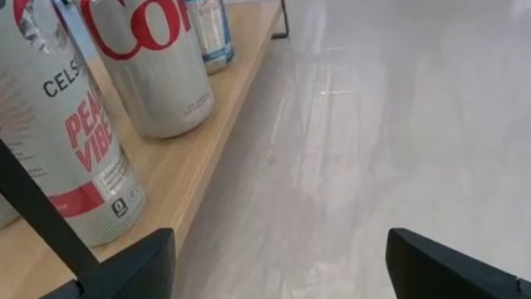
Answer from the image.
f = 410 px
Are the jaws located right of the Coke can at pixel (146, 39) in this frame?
yes
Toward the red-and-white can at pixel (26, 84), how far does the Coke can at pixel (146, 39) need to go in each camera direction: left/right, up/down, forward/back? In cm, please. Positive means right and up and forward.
-3.2, -4.6, -7.9
